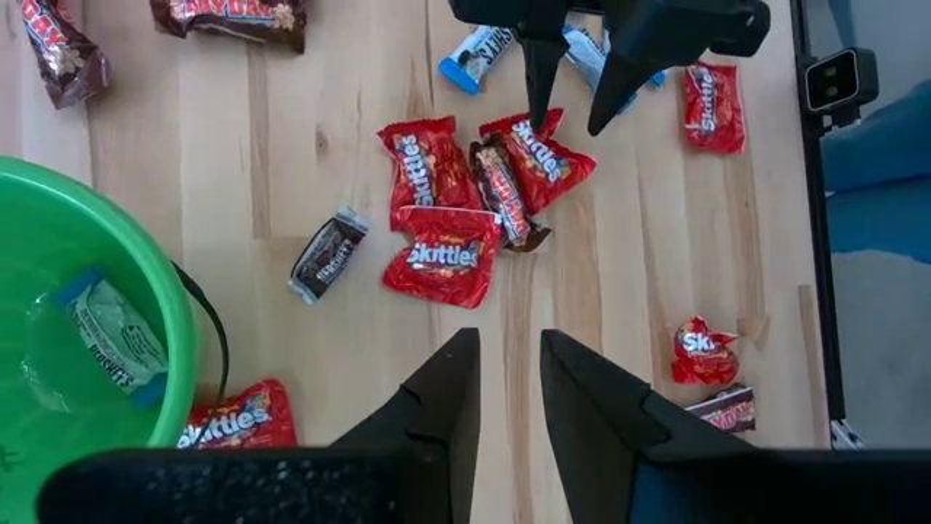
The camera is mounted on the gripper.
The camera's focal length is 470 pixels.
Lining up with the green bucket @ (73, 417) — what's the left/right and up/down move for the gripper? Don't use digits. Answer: Twenty-five centimetres left / twelve centimetres down.
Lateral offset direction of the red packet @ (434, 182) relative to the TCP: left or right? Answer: Left.
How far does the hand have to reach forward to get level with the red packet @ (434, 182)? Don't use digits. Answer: Twenty-five centimetres.
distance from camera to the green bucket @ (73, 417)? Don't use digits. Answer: Twenty-eight centimetres.
